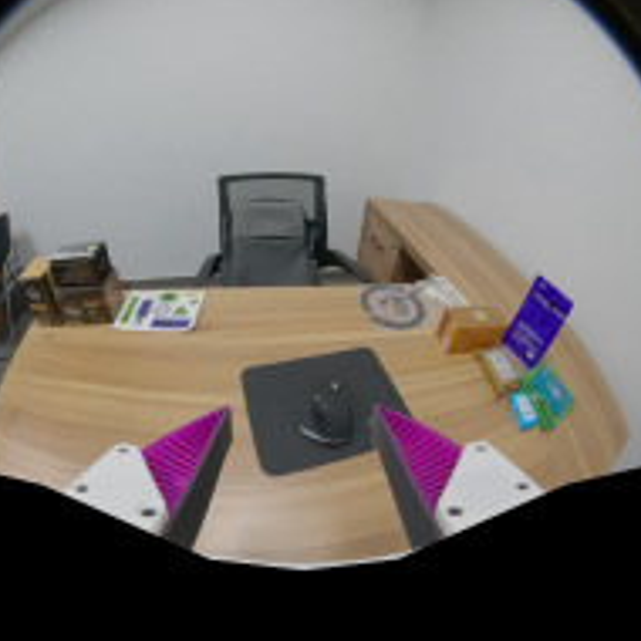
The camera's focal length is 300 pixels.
Which one is closer up, the surface at (177, 123) or the surface at (359, 436)?
=> surface at (359, 436)
Which one is closer up, the surface at (274, 99) or the surface at (295, 366)?
=> surface at (295, 366)
Which one is closer up, the surface at (484, 312) or the surface at (247, 197)?
=> surface at (484, 312)
How far from the camera would you say the surface at (183, 106) is, in meters? Roughly is fine.
=> 1.14
Length of the straight line joining the surface at (183, 106) and the surface at (274, 99), in meters? Roughly is fine.
=> 0.51
